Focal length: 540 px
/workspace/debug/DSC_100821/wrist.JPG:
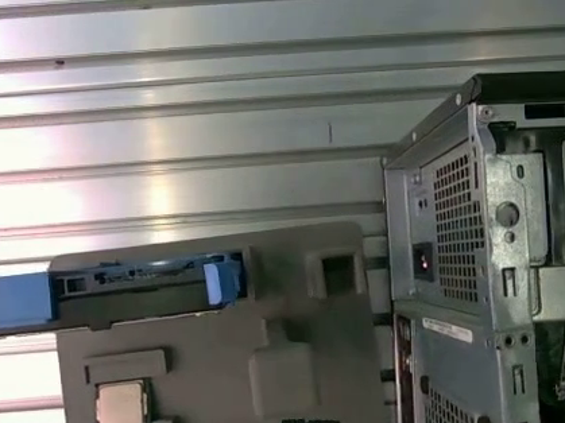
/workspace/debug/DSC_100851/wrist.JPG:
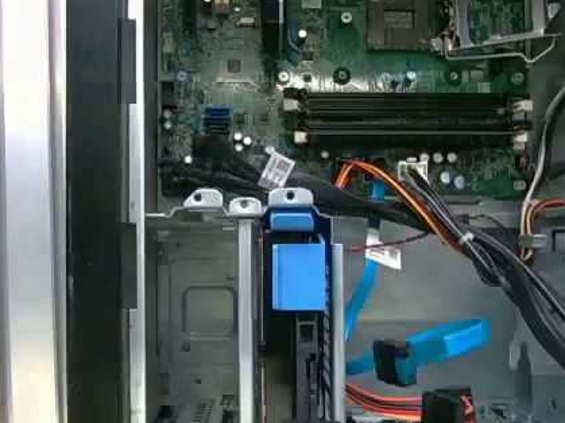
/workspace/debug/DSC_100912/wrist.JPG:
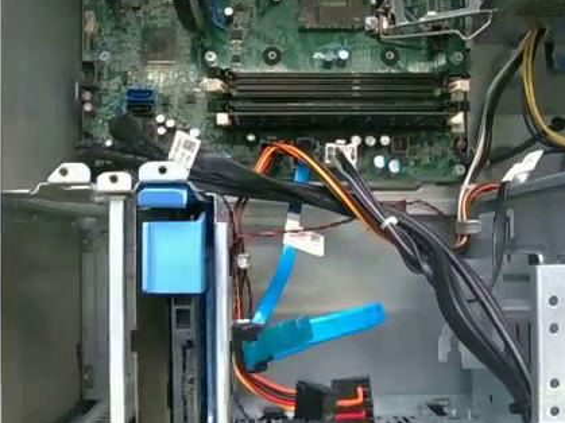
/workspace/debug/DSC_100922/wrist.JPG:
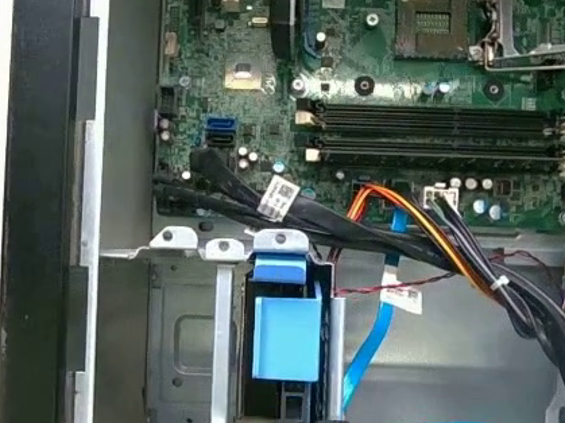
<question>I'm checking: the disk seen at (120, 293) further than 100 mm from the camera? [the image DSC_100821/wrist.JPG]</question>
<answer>yep</answer>
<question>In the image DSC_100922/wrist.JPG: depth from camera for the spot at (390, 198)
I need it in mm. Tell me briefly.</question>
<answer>Roughly 274 mm from the viewpoint.</answer>
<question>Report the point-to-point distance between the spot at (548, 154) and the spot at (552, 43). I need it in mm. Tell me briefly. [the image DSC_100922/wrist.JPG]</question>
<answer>Somewhere around 66 mm.</answer>
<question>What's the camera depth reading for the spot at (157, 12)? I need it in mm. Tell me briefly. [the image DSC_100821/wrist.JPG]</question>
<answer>Maybe 391 mm.</answer>
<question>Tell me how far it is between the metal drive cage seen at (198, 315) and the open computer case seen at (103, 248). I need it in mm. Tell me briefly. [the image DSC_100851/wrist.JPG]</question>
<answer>That's roughly 179 mm.</answer>
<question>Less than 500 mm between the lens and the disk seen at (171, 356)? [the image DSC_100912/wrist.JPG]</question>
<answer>yep</answer>
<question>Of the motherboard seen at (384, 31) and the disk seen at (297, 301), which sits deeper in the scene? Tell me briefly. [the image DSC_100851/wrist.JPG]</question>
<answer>The more distant is the motherboard.</answer>
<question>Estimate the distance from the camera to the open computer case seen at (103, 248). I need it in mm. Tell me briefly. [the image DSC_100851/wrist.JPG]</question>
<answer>190 mm, roughly.</answer>
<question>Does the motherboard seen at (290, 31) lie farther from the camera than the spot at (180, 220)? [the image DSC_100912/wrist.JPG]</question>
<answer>yep</answer>
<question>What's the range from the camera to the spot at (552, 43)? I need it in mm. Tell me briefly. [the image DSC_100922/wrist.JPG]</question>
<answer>It's roughly 314 mm from the lens.</answer>
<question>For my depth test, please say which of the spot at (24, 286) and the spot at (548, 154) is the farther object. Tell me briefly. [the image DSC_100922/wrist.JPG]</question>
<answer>The spot at (548, 154), it's more distant.</answer>
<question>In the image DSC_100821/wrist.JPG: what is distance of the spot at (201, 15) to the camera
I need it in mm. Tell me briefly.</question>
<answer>Looks like 392 mm.</answer>
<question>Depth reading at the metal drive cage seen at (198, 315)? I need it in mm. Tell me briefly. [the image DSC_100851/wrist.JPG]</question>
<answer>I'd say 359 mm.</answer>
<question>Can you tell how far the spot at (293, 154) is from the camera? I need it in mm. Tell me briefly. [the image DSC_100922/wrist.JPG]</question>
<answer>Maybe 313 mm.</answer>
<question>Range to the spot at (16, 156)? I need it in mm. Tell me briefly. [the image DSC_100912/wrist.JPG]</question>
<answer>Close to 230 mm.</answer>
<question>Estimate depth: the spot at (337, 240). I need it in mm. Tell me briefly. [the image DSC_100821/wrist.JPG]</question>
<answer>It's 374 mm away.</answer>
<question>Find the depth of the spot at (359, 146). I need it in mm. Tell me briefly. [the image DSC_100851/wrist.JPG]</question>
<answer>I'd say 352 mm.</answer>
